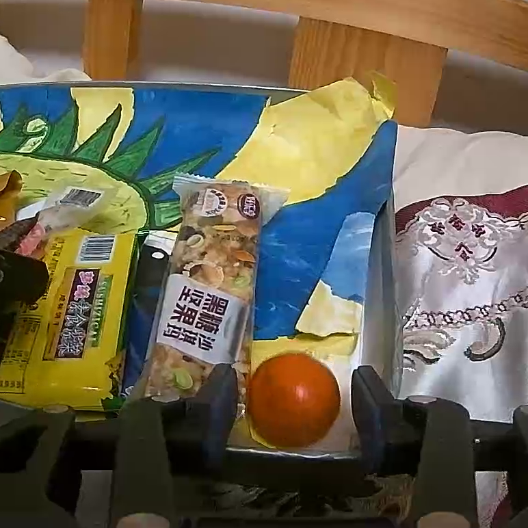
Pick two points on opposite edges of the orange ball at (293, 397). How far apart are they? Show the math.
Actual size ≈ 2.6 cm
Edge pixels: (293, 353), (293, 448)
Apparent size = 448 - 353 = 95 px
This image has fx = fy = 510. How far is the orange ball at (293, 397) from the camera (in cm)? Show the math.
Depth = focal length * actual size / apparent size = 510 * 2.6 / 95 = 14.0 cm
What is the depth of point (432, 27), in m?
0.349
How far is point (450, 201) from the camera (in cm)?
26.4
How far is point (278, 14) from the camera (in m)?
0.384
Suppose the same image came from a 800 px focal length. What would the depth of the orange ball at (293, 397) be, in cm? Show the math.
Depth = focal length * actual size / apparent size = 800 * 2.6 / 95 = 21.9 cm
